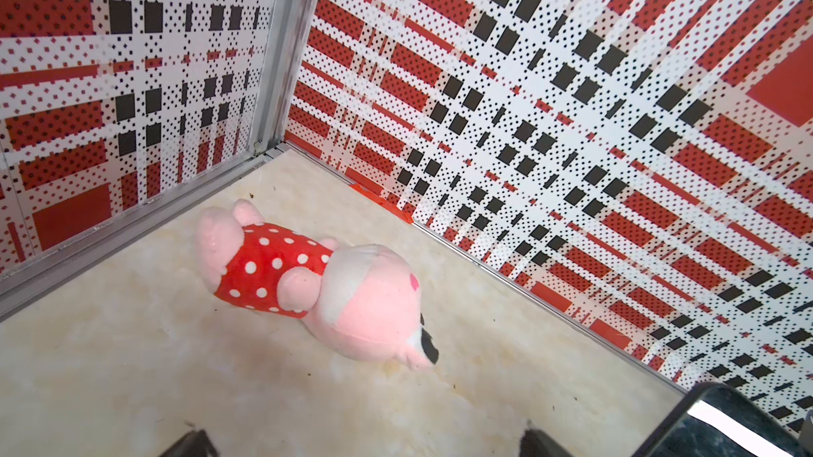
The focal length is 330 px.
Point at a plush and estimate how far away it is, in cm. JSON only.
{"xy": [352, 292], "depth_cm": 23.7}
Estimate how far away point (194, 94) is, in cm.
36.3
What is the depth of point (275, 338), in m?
0.28
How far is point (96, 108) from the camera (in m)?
0.27
